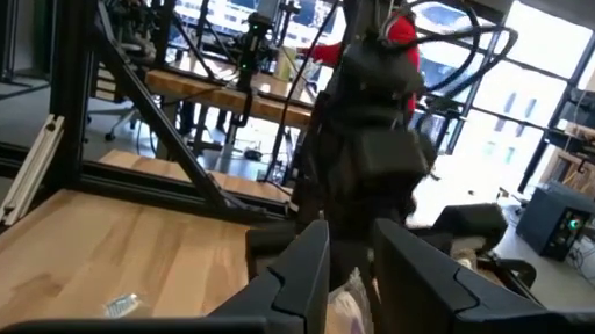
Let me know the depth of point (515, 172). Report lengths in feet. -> 14.9
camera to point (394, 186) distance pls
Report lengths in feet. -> 0.8
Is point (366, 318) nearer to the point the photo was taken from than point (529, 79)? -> Yes
